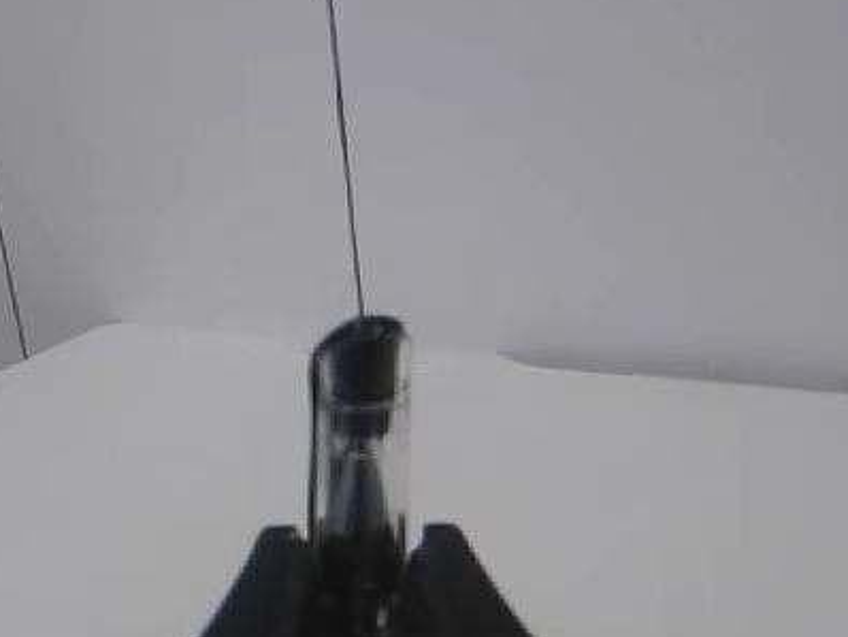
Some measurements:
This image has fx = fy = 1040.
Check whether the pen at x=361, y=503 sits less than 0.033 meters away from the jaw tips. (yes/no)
yes
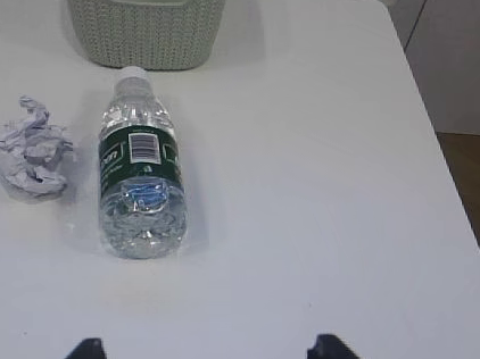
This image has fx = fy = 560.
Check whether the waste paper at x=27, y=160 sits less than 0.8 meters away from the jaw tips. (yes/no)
yes
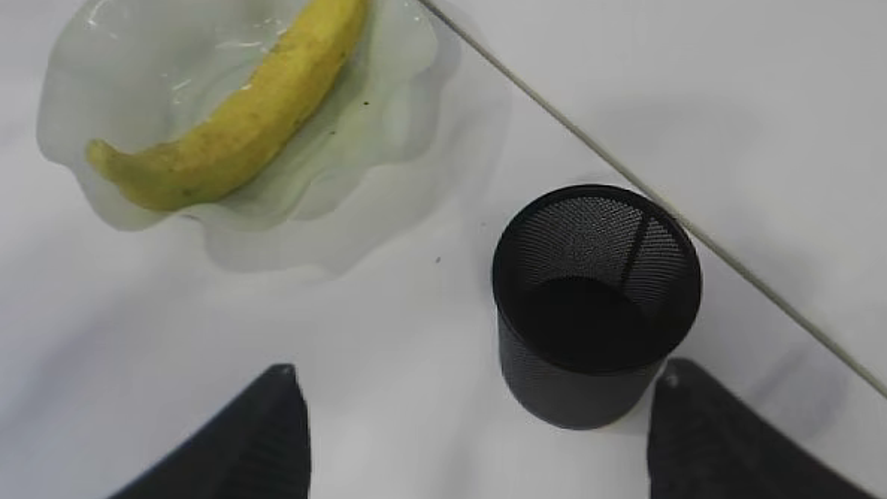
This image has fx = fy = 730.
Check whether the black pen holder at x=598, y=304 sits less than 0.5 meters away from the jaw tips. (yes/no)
yes
